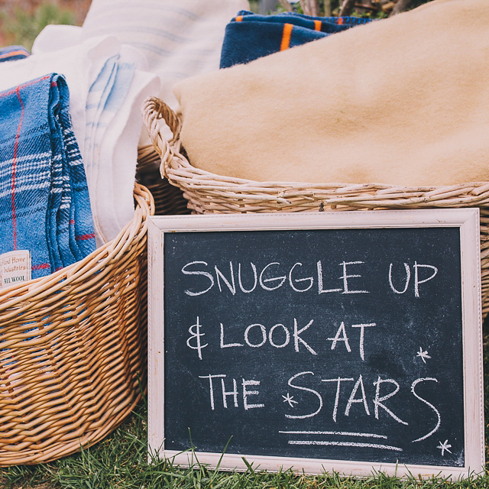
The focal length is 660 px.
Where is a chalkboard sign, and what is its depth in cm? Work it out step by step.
Pixel: (316, 341)
Endpoints: (149, 332), (481, 351)
Size in pixels = sqrt((481 - 149)^2 + (351 - 332)^2) = 333 px
True size: about 45.2 cm
Distance from the camera = focal length * true size / size in pixels = 660 * 45.2 / 333 = 89.6 cm
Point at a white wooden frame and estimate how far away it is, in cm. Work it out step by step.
Pixel: (327, 222)
Endpoints: (150, 330), (480, 337)
Size in pixels = sqrt((480 - 150)^2 + (337 - 330)^2) = 330 px
True size: about 44.1 cm
Distance from the camera = focal length * true size / size in pixels = 660 * 44.1 / 330 = 88.2 cm
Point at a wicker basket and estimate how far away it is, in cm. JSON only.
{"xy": [23, 349], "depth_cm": 91.2}
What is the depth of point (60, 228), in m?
0.993
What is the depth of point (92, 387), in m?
1.005
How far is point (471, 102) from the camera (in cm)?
94.6
